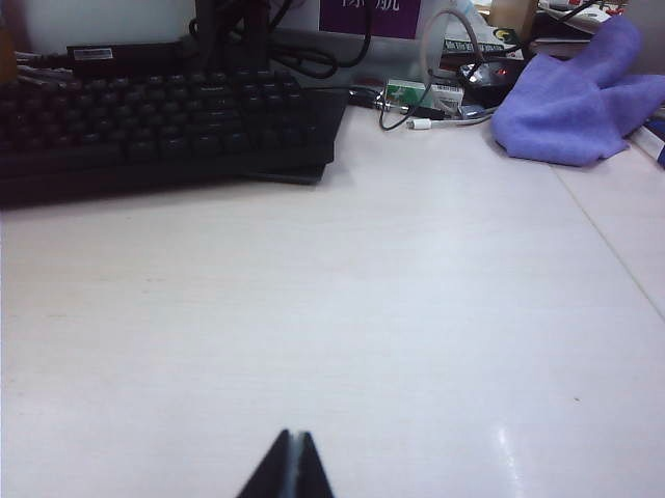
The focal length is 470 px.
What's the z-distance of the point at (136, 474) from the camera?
About 8.1 in
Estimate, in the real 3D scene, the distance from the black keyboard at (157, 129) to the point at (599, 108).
About 17.7 in
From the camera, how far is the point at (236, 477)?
About 8.2 in
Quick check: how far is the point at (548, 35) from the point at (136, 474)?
About 25.6 in
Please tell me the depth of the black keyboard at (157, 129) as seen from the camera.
About 15.1 in
